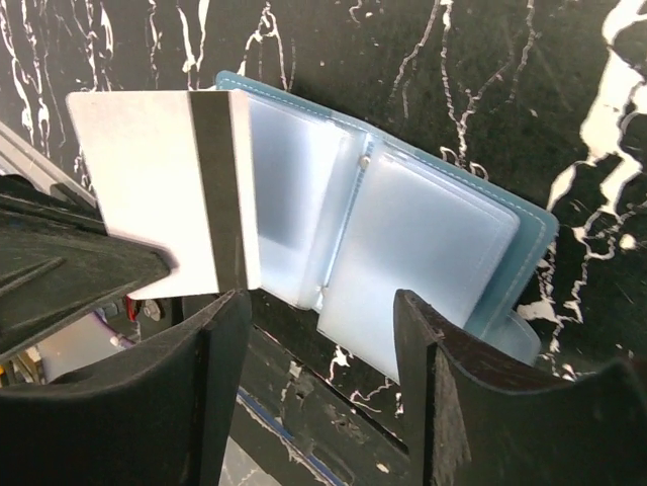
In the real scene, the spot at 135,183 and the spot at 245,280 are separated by 6 cm, point to point.
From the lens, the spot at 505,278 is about 16 cm away.
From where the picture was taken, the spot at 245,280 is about 19 cm away.
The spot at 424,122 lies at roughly 17 cm from the camera.
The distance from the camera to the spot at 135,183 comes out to 15 cm.
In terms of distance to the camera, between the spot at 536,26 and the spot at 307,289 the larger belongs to the spot at 307,289.
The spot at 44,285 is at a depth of 16 cm.
